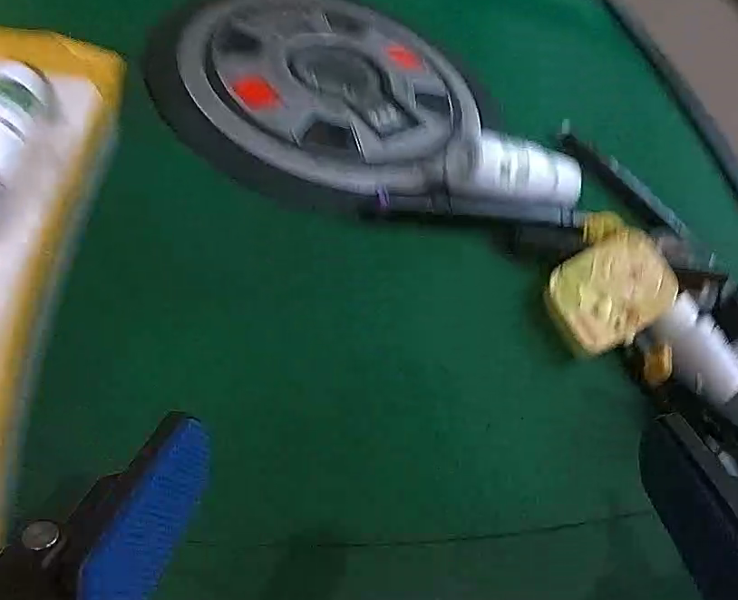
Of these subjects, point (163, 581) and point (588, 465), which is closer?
point (163, 581)

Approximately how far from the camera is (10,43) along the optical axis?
0.19 metres

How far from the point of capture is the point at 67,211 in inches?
6.63

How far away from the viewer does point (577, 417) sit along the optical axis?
24.3 cm

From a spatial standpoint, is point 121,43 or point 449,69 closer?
point 121,43

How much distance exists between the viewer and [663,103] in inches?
20.36

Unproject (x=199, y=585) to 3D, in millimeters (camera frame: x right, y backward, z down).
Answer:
(-55, -155, 90)

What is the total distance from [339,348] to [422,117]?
0.17 m

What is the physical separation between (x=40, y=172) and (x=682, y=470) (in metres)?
0.24

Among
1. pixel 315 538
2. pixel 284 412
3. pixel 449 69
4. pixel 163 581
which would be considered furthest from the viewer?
pixel 449 69

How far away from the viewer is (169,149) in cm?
24.6

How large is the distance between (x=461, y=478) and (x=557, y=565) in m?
0.06

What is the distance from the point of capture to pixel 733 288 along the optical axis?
0.32m

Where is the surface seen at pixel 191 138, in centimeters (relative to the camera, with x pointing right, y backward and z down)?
(-8.8, -25.4, -7.7)

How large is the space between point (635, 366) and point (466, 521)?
13.8cm

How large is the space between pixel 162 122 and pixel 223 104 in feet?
0.12

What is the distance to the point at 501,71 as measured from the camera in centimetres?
40.5

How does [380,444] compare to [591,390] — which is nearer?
[380,444]

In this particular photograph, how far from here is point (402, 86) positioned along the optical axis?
13.30 inches

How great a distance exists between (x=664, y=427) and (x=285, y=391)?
0.14 m

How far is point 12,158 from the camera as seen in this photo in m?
0.19

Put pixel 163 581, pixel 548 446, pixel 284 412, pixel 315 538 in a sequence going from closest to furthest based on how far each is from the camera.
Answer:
pixel 163 581, pixel 315 538, pixel 284 412, pixel 548 446

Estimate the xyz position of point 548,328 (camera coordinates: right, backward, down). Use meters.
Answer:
(0.089, -0.267, 0.015)
